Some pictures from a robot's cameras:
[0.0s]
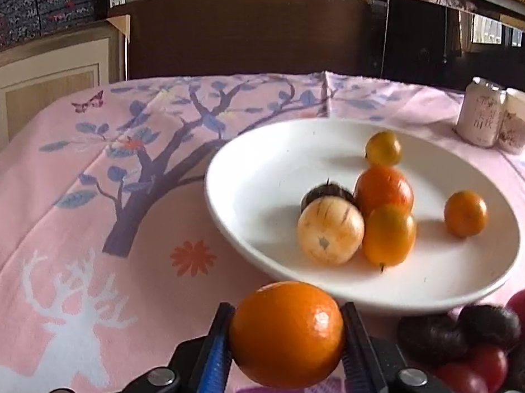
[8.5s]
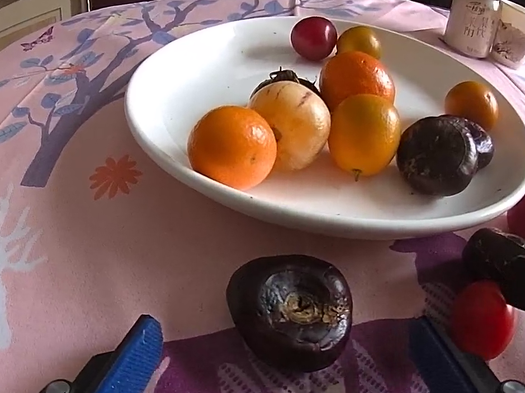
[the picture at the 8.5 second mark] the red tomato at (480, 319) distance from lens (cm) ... 11.3
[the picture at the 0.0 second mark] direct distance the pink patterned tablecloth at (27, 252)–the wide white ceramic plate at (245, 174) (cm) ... 19.5
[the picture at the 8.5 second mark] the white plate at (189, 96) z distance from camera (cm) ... 20.8
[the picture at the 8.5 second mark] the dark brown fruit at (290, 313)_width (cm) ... 4.2
